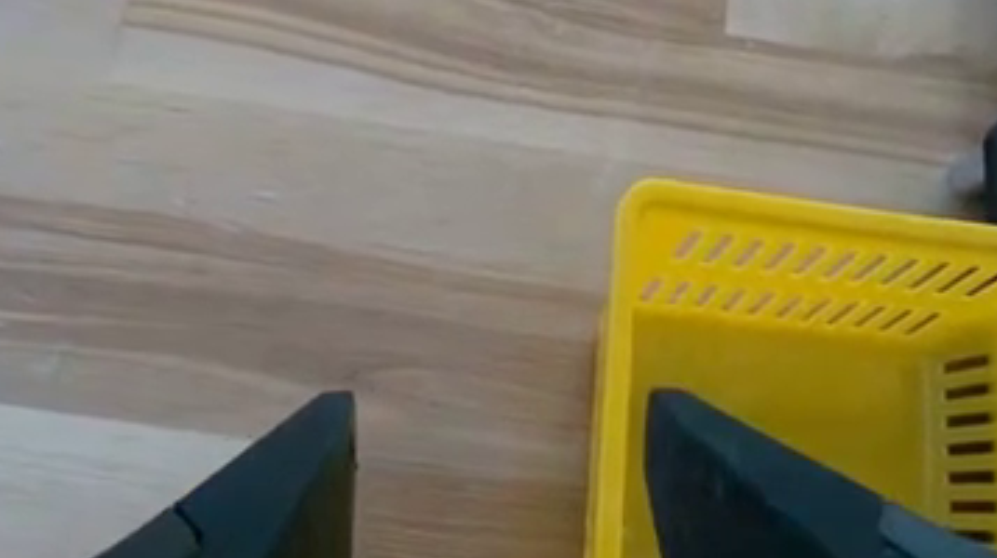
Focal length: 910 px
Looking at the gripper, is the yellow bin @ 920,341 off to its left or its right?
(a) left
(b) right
b
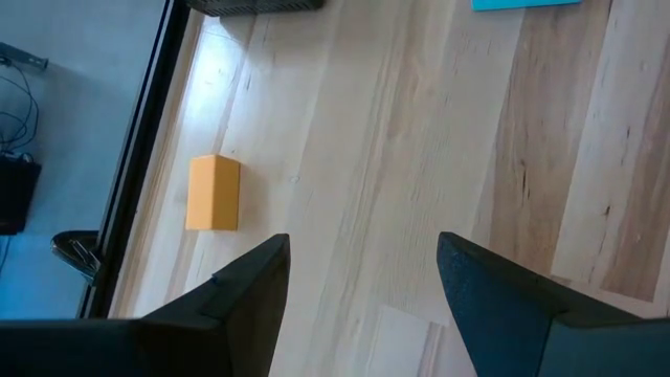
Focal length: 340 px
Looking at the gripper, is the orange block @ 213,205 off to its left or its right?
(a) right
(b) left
b
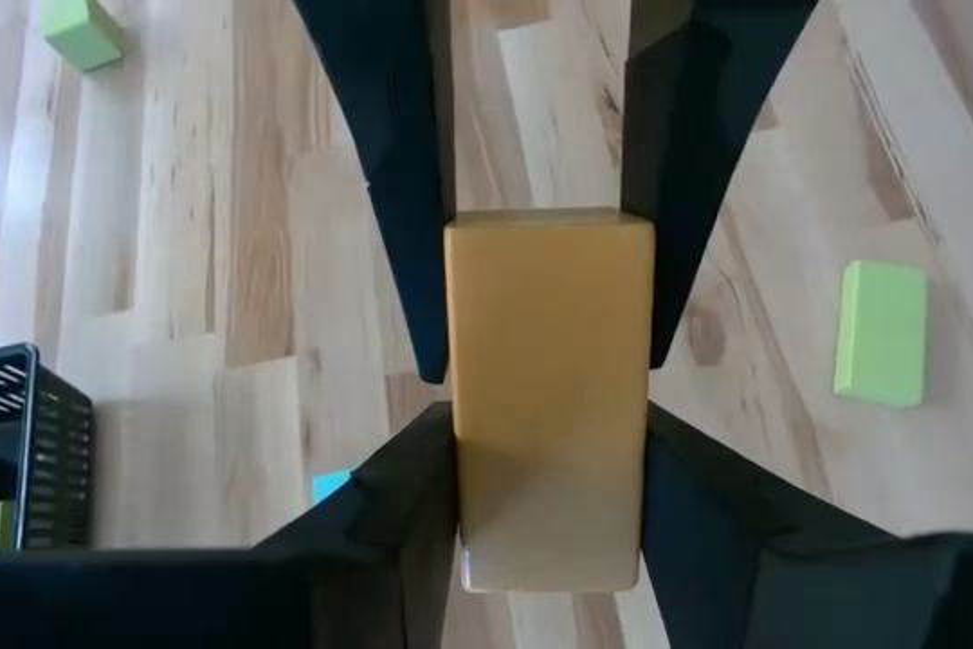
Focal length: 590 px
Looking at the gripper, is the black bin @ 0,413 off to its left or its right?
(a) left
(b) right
a
